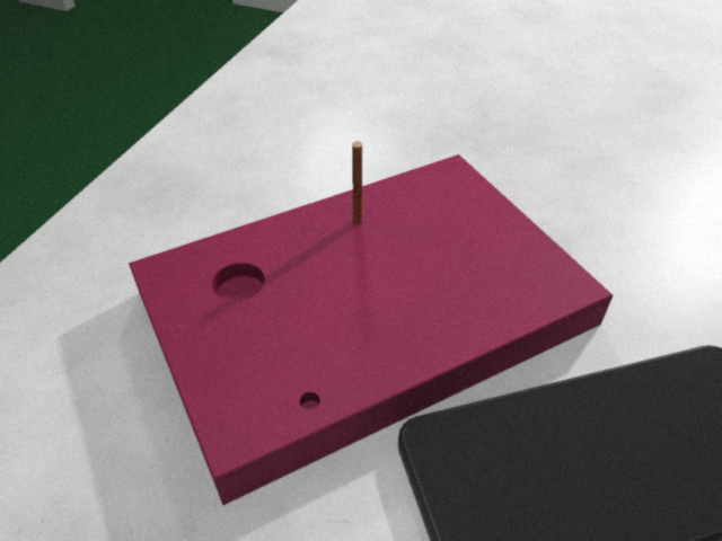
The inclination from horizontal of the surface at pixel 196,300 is 0 deg.
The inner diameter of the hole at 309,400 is 0.3 in.
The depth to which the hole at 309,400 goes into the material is 0.2 in.
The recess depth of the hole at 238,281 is 0.3 in.
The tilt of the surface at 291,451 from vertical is 1 deg.
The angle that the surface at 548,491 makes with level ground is 0 deg.
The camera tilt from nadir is 45 deg.
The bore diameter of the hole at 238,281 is 0.9 in.
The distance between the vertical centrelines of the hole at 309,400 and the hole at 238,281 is 2.6 in.
